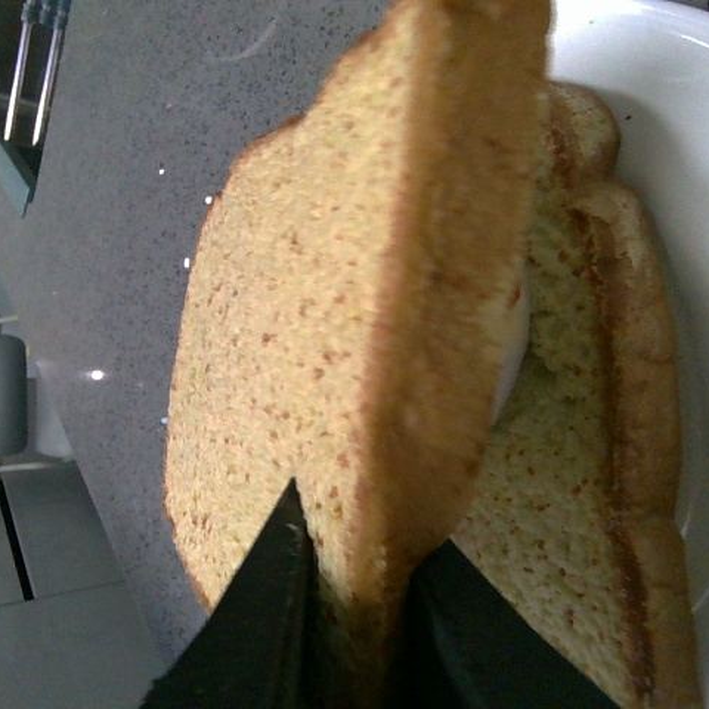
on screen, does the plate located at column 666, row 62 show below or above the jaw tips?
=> above
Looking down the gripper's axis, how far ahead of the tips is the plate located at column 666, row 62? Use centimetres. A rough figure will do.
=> 6 centimetres
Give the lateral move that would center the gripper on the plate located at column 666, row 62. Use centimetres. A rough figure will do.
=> right by 7 centimetres
